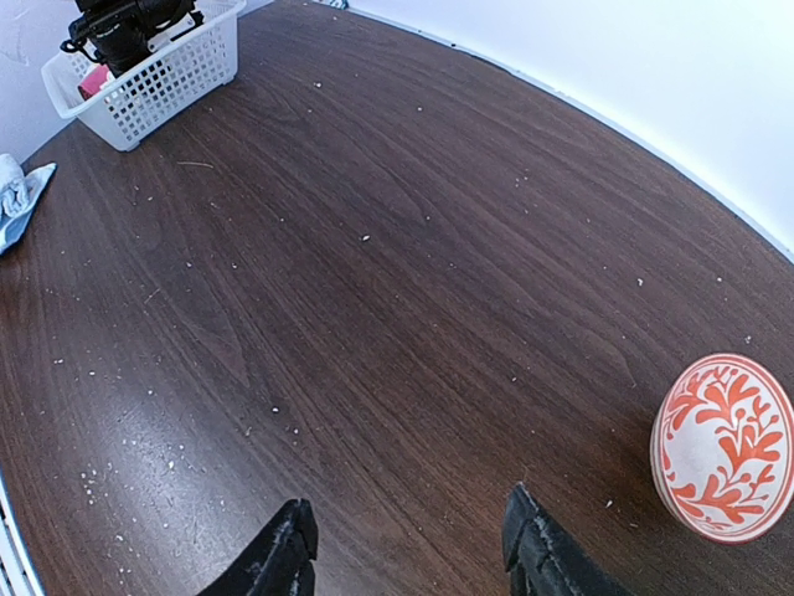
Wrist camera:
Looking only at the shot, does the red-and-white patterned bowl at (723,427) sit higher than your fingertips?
Yes.
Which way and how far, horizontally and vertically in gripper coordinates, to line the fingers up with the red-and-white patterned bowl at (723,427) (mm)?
Move 216 millimetres right and 83 millimetres down.
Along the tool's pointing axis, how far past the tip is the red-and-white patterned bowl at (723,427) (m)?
Looks like 0.102 metres.
